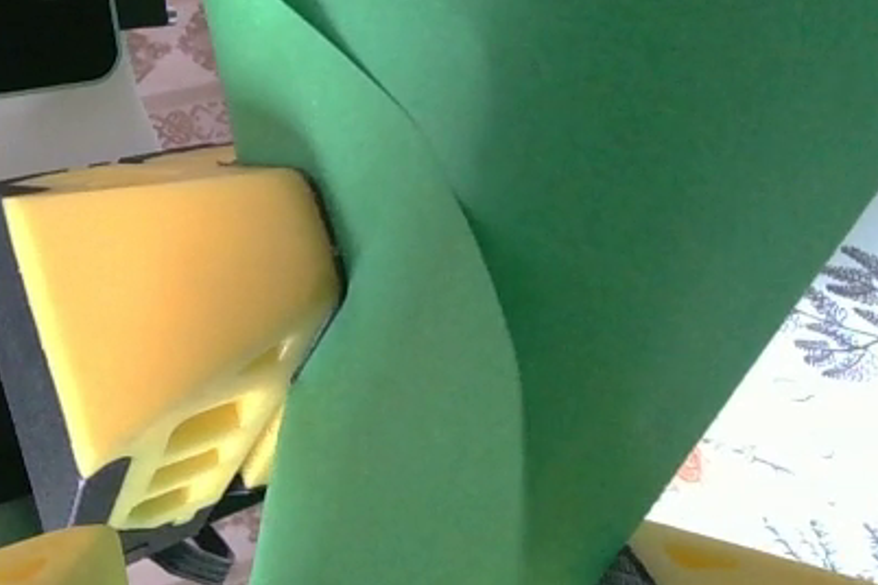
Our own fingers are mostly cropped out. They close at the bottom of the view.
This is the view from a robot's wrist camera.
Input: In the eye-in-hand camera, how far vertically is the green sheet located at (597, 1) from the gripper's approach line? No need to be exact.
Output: I'd say 60 millimeters up.
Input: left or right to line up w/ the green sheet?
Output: Right, as far as I can tell.
